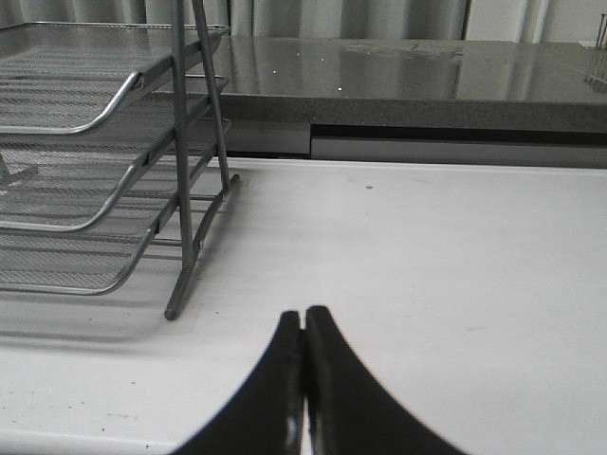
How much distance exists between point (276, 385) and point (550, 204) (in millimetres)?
579

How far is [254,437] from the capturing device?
0.208 ft

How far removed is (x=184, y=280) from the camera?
0.413 meters

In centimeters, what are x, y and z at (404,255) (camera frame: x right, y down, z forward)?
(10.5, 3.9, 47.0)

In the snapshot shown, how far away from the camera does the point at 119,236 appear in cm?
48.0

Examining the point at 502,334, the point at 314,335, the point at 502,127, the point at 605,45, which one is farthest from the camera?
the point at 605,45

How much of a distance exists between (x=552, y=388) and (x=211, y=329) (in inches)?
9.88

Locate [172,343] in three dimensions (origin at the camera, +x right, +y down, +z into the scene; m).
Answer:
(-0.099, 0.098, 0.361)

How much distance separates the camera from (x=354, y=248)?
481 mm

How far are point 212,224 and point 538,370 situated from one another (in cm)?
34.2

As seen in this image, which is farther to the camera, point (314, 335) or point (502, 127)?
point (502, 127)

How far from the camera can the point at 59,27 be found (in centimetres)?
58.4

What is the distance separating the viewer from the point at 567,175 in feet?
2.102

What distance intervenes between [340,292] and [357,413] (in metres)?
0.351

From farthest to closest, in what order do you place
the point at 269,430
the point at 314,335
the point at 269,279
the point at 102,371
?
1. the point at 269,279
2. the point at 102,371
3. the point at 314,335
4. the point at 269,430

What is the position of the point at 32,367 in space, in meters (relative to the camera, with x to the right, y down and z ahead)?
(-0.193, 0.109, 0.340)

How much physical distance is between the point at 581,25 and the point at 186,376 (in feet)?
3.905

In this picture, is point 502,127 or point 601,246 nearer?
point 601,246

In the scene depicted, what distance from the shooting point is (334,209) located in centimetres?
55.6

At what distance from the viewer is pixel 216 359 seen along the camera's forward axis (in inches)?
13.66

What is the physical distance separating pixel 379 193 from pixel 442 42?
2.110 ft

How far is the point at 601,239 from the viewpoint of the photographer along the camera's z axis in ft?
1.636

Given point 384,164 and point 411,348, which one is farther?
point 384,164
